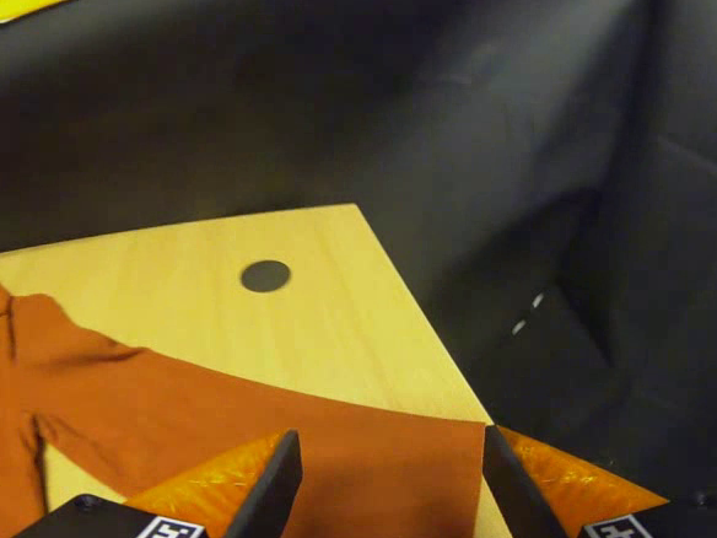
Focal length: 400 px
> Estimate depth: the counter at <332, 310>. Use mm.
about 330 millimeters
> Compute the depth of the sleeve cuff at <405, 489> in camera coordinates. Use mm.
about 192 millimeters
> the spot at <443, 434> or the spot at <474, 170> nearer to camera
the spot at <443, 434>
> Find the distance between the spot at <138, 413> and the camera. Use mm.
about 235 millimeters
> Estimate how far from the lens the spot at <280, 284> is. Use mm.
about 366 millimeters
> Distance from camera: which is greater, the spot at <603, 230> or the spot at <128, 429>?
the spot at <603, 230>
